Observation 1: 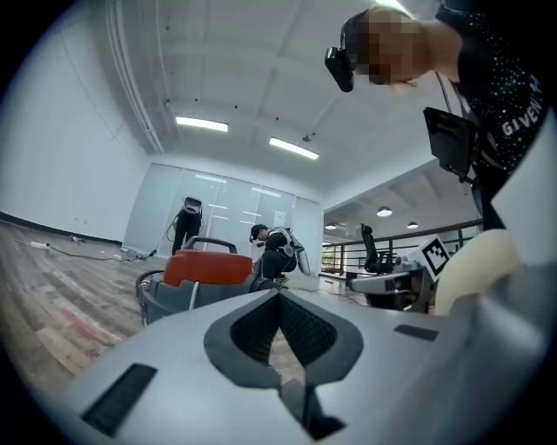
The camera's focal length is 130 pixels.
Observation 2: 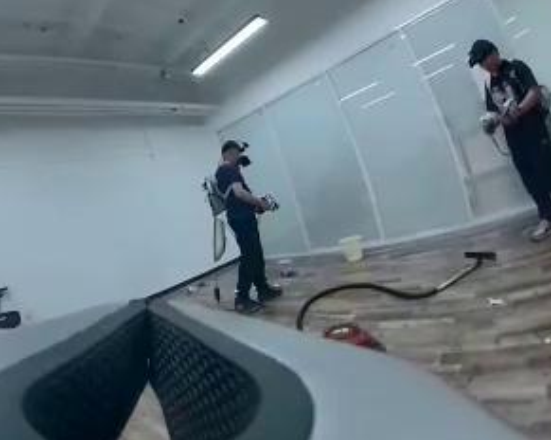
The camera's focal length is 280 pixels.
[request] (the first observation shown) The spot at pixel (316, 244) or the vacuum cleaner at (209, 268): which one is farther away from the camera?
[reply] the spot at pixel (316, 244)
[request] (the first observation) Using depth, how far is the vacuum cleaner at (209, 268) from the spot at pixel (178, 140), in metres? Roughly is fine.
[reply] 5.0 m
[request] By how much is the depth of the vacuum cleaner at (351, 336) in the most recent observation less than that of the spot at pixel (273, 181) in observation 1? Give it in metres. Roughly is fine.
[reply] 2.7 m
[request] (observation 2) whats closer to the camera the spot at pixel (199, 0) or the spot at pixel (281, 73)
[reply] the spot at pixel (199, 0)
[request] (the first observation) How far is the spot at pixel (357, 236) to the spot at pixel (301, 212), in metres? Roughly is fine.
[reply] 4.7 m
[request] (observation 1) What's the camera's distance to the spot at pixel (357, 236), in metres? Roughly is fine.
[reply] 6.8 m
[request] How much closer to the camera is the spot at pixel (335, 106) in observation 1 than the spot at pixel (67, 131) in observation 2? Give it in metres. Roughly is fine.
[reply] 0.7 m
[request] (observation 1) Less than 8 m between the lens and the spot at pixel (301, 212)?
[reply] yes
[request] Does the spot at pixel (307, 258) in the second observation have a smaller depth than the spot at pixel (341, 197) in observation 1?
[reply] no
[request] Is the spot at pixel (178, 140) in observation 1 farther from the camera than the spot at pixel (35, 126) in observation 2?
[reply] yes
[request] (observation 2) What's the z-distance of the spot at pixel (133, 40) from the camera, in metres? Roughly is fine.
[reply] 3.5 m
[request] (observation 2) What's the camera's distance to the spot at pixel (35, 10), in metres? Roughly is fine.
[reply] 2.0 m
